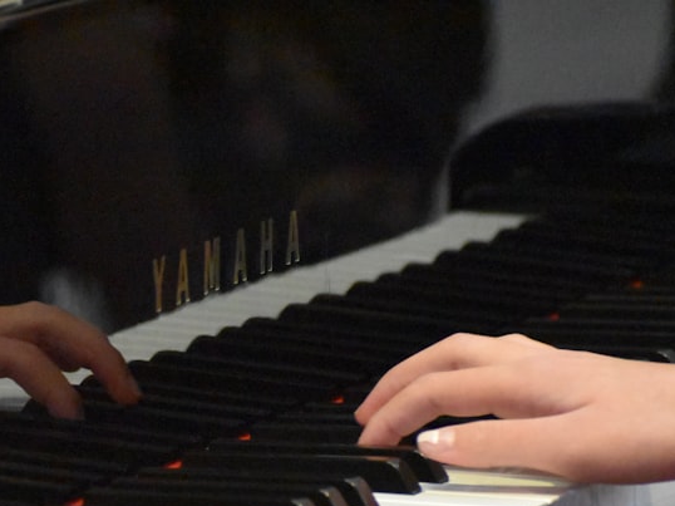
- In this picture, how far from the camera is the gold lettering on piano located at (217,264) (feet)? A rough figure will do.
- 4 feet
